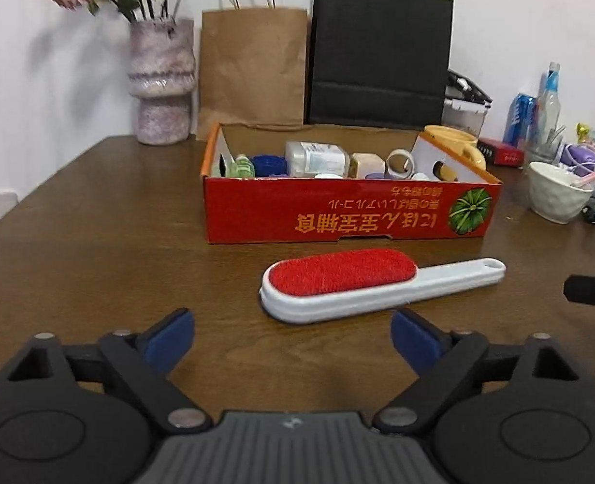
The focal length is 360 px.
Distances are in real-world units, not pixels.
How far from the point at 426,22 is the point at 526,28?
0.339 m

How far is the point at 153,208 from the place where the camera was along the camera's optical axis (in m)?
0.410

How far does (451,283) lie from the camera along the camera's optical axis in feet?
0.962

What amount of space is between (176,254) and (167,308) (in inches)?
2.98

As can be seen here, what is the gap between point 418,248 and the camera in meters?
0.371

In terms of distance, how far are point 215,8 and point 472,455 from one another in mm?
770

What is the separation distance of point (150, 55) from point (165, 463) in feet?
2.124

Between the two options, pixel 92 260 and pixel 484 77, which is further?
pixel 484 77

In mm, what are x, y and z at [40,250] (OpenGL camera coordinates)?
(-271, -13, -311)

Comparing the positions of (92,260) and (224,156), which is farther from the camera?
(224,156)

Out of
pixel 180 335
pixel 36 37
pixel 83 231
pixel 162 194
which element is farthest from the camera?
pixel 36 37

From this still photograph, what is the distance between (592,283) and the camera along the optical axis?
175 mm

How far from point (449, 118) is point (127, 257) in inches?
24.28

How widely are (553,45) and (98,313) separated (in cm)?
103.5

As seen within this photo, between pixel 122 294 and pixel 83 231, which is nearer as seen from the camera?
pixel 122 294

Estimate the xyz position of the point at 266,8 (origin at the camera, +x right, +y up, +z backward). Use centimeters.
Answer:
(-5.8, 42.9, -56.6)

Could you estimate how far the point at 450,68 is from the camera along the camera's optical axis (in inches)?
26.77

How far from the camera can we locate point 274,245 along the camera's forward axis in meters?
0.356

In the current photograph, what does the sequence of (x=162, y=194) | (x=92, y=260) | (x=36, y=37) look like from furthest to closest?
(x=36, y=37) > (x=162, y=194) > (x=92, y=260)

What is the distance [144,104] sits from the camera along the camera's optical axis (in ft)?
1.947

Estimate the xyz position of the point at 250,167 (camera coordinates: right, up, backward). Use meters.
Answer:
(-0.061, 0.097, -0.460)

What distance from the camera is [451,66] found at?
67.6 cm

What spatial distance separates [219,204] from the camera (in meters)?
0.327
